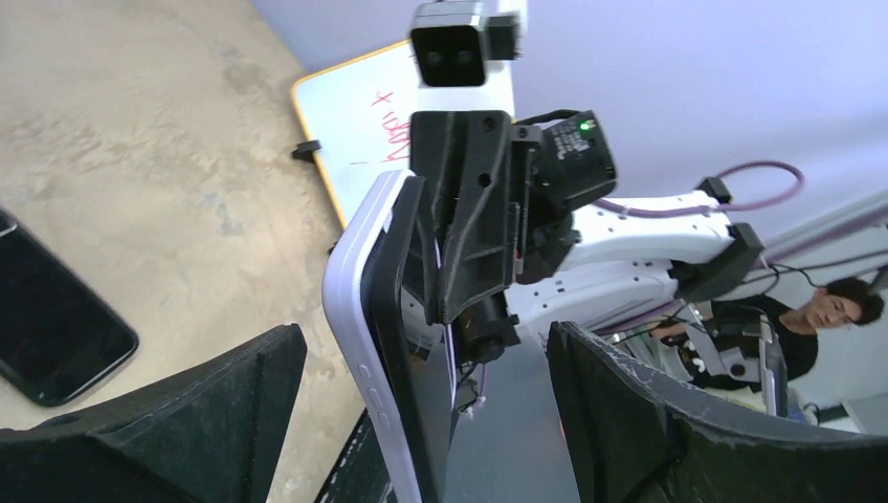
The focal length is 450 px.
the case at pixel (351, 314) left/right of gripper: left
